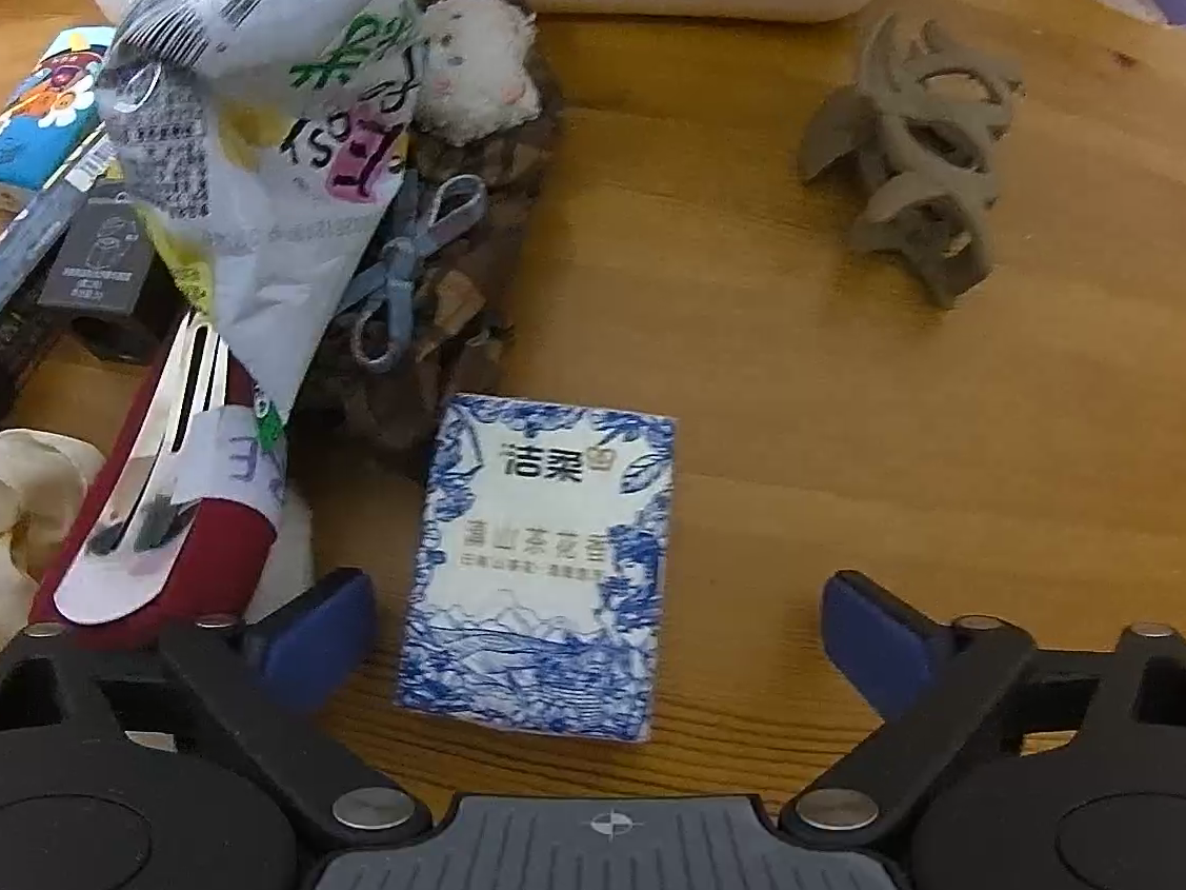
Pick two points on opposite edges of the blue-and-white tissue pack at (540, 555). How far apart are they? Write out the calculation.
True size ≈ 5.7 cm
Edges: (521, 732), (557, 404)
Apparent size = √((557 − 521)² + (732 − 404)²) = 330 px
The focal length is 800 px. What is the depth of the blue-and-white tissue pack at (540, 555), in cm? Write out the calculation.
Distance = focal length × true size ÷ apparent size = 800 × 5.7 ÷ 330 = 13.8 cm
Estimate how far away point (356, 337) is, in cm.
14.2
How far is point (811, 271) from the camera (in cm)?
18.5
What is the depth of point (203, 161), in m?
0.110
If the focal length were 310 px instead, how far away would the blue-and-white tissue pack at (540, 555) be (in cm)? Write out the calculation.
Distance = focal length × true size ÷ apparent size = 310 × 5.7 ÷ 330 = 5.4 cm
